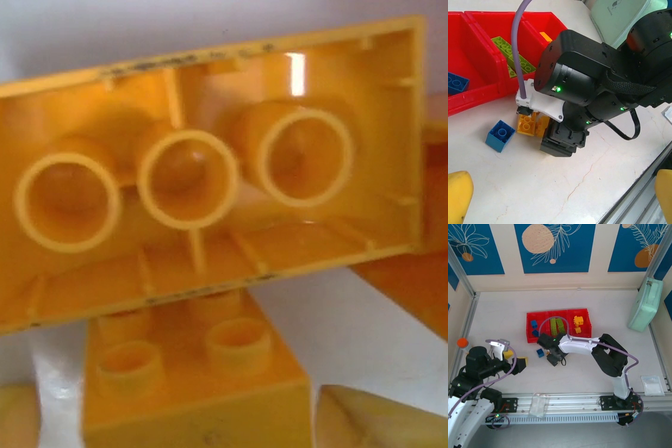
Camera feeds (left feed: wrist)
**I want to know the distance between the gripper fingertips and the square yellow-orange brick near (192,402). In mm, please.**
33 mm, roughly.

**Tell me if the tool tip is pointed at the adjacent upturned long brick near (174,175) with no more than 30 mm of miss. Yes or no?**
no

